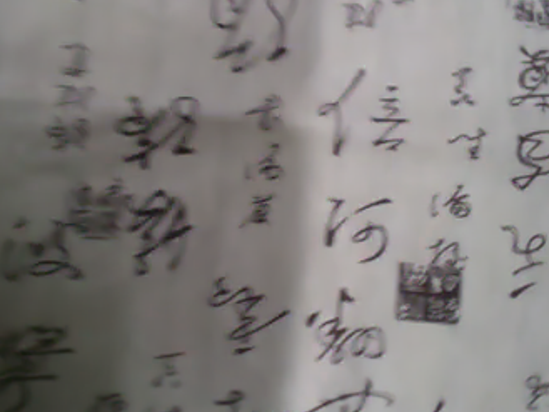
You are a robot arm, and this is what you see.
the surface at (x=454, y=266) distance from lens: 37.8 centimetres
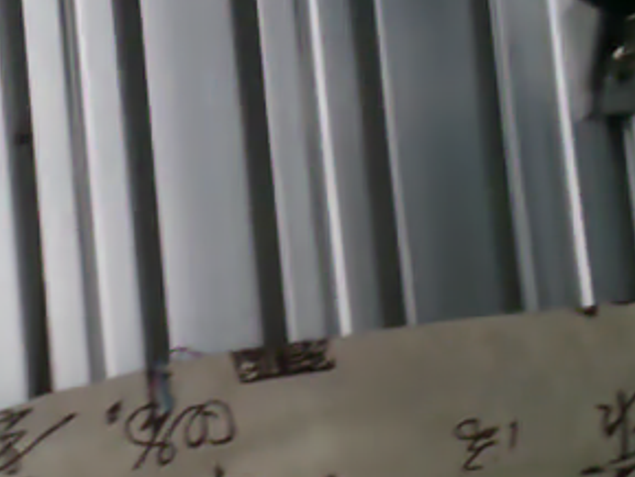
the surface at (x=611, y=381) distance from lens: 32.2 centimetres
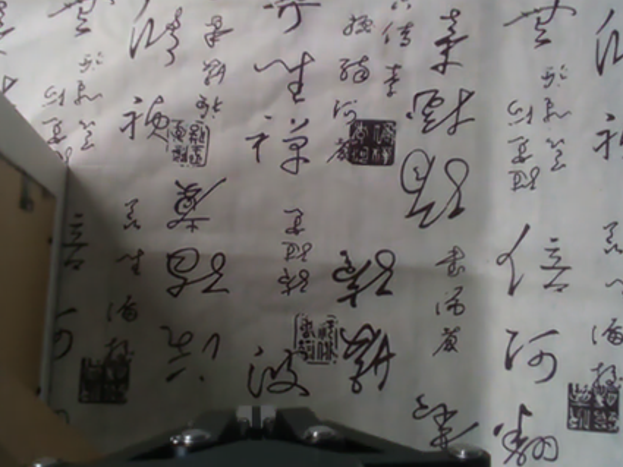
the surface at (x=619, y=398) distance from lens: 42.2 centimetres
